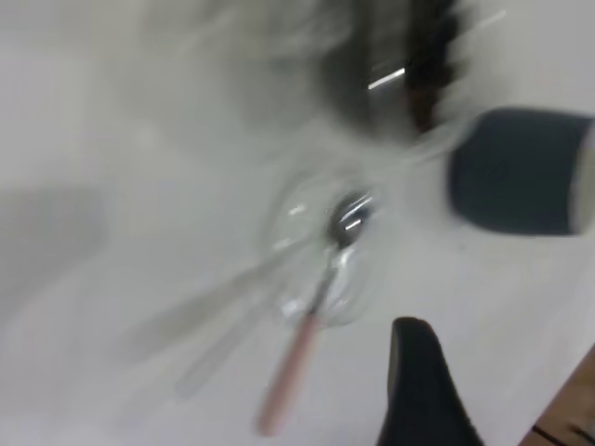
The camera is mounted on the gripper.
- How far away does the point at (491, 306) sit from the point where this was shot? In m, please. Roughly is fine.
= 0.52
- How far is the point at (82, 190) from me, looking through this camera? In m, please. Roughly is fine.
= 0.20
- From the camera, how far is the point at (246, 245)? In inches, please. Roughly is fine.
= 11
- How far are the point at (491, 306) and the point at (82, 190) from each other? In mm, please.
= 410
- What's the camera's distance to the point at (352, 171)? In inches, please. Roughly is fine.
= 13
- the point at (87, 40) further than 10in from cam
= No
